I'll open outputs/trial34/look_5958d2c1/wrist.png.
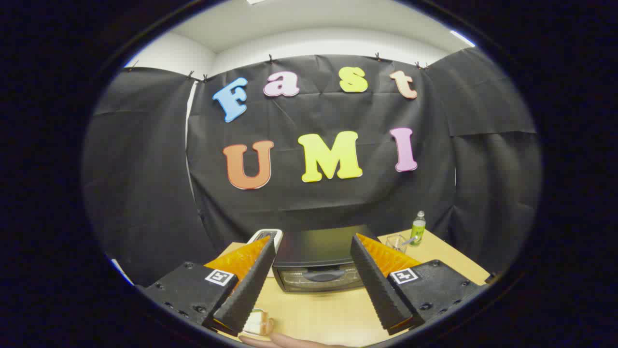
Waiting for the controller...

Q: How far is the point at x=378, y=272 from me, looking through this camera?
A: The point at x=378, y=272 sits about 74 mm away.
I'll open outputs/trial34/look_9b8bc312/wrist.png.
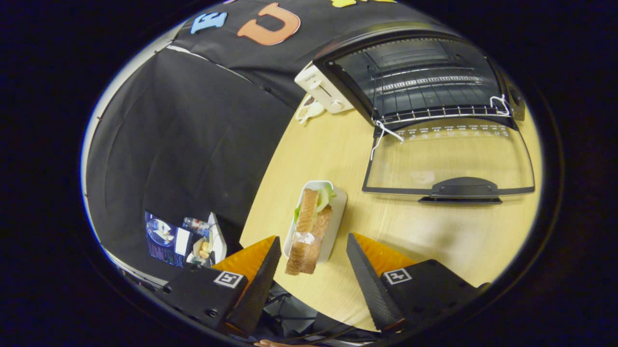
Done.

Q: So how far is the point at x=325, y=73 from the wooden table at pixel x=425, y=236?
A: That's roughly 274 mm.
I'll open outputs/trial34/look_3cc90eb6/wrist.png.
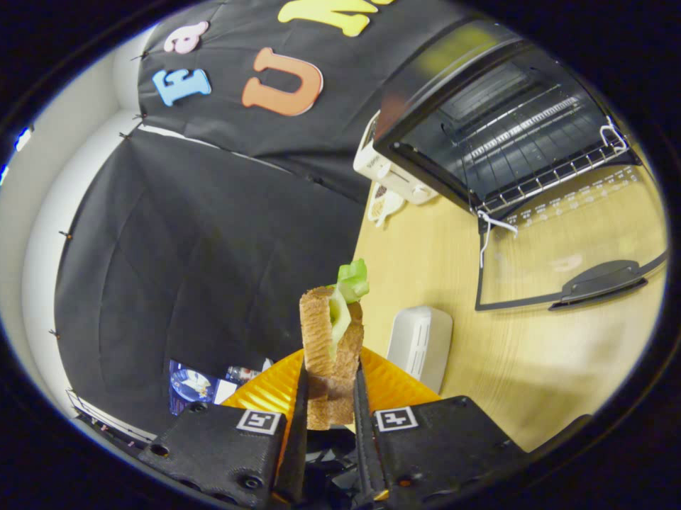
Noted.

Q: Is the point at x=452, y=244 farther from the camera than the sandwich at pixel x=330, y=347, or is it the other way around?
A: The point at x=452, y=244.
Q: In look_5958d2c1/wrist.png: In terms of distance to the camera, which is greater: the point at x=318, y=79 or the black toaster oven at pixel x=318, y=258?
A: My answer is the point at x=318, y=79.
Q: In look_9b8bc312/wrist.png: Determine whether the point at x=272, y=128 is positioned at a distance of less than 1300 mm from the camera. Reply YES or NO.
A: YES
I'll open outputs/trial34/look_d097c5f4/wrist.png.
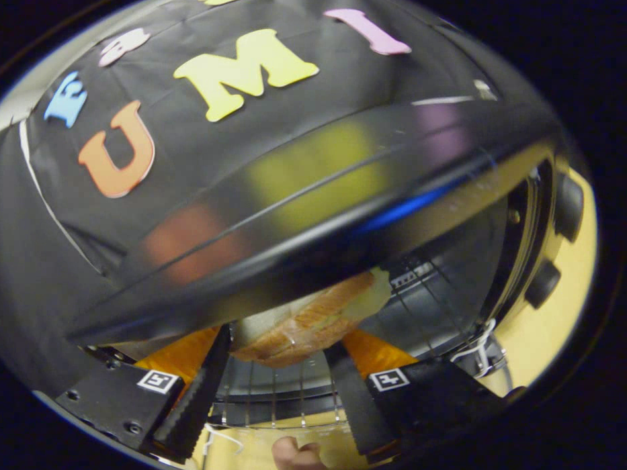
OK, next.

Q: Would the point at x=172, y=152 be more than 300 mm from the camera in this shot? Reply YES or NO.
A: YES
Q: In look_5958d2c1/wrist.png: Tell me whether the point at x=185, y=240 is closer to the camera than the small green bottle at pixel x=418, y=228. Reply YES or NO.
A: NO
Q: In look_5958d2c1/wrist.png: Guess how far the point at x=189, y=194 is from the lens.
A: The camera is 789 mm from the point at x=189, y=194.
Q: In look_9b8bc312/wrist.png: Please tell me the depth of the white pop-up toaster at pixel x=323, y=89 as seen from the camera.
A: 305 mm.
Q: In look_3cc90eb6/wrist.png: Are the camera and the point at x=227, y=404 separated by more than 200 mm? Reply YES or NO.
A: NO
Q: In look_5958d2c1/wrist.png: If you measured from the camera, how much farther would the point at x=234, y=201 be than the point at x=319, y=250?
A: The point at x=234, y=201 is 422 mm farther back.
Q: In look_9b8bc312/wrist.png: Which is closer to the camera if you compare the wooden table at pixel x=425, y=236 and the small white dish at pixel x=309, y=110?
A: Pretty sure it's the wooden table.
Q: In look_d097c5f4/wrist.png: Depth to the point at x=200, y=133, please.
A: Looks like 465 mm.
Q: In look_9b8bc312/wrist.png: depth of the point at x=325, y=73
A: Around 164 mm.
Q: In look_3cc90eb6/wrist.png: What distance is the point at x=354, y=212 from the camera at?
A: About 1019 mm from the camera.
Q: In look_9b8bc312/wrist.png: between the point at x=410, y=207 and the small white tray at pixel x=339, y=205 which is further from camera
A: The small white tray at pixel x=339, y=205 lies farther out.
